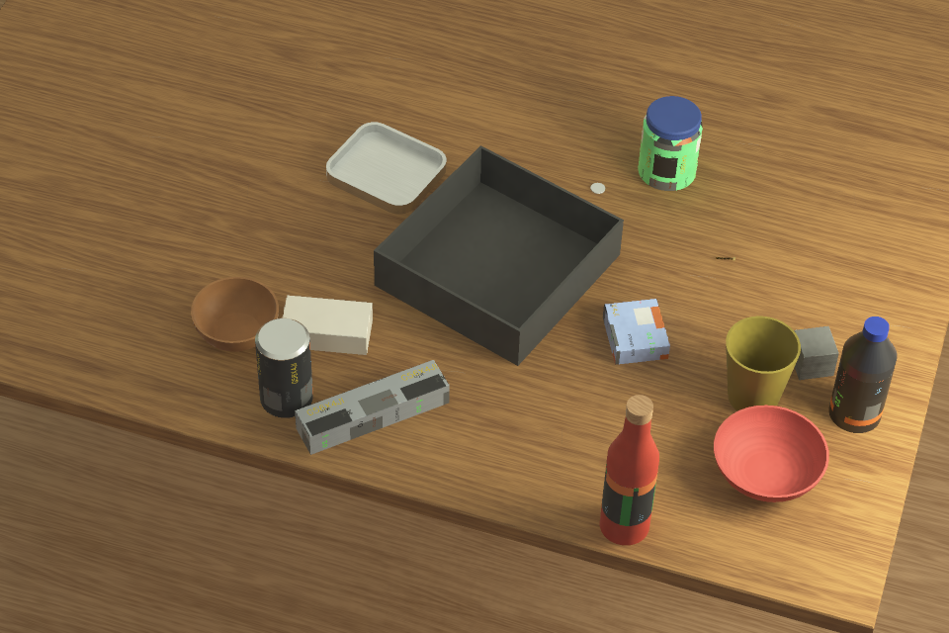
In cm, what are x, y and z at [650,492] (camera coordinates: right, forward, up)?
(20.5, 252.0, -20.3)

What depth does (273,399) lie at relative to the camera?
2667 millimetres

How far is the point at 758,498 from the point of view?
102.10 inches

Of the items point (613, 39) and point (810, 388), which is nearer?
point (810, 388)

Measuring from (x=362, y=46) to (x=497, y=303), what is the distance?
52.6 cm

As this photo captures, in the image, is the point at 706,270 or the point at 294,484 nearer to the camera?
the point at 706,270

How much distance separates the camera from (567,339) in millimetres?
2790

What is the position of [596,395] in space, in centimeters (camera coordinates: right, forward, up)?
(15.4, 273.2, -9.9)

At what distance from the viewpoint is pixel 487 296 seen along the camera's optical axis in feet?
9.290

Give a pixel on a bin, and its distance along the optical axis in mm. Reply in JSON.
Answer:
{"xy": [498, 254], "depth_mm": 2879}

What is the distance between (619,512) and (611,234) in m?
0.441

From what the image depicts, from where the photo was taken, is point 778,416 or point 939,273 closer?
point 778,416

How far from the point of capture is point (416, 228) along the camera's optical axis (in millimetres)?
2862

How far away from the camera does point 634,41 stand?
316.3 centimetres

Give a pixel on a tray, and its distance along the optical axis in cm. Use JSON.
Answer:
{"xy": [386, 167], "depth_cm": 298.0}

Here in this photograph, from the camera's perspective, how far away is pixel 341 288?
283.9 cm

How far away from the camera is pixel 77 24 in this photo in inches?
124.39

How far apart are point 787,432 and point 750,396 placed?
6.4cm

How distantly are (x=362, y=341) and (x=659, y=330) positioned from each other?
1.243 feet
